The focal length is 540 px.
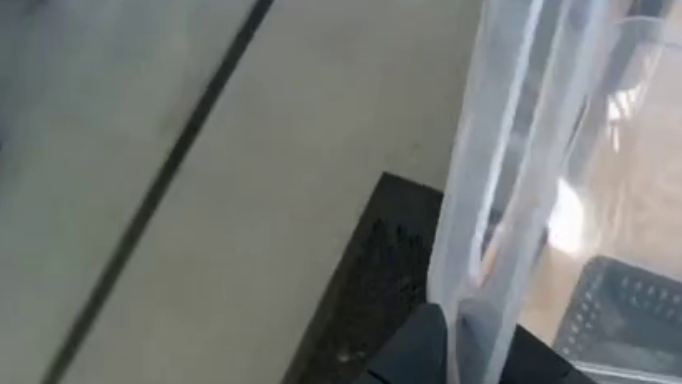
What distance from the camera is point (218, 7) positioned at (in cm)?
206.2

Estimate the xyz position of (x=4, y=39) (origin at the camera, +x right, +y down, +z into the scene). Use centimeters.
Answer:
(-148.2, -67.1, 261.6)

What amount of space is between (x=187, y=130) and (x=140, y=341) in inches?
27.69

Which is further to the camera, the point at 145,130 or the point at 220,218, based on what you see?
the point at 145,130

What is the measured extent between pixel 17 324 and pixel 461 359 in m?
2.185

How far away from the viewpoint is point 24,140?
7.499ft

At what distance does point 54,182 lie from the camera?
2110mm

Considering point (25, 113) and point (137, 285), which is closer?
point (137, 285)

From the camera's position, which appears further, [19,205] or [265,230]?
[19,205]

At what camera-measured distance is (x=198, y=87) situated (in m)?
1.950

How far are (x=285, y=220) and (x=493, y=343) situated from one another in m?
1.507

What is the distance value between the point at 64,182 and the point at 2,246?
33.6cm

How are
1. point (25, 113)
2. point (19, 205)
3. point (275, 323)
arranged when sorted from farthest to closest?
point (25, 113) → point (19, 205) → point (275, 323)

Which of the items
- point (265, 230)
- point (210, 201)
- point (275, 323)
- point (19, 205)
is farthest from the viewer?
point (19, 205)

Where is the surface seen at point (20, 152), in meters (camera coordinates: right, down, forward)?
(-1.242, -0.149, 2.264)

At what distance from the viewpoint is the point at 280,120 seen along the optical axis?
5.663ft

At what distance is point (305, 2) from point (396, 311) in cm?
140.8

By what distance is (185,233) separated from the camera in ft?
5.672

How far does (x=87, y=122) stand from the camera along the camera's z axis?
2150mm

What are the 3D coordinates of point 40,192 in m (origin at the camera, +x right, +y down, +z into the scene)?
(-1.102, 0.006, 2.124)

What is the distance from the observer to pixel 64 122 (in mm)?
2215

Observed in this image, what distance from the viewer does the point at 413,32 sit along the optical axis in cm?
162.1

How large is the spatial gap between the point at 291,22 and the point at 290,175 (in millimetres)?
564
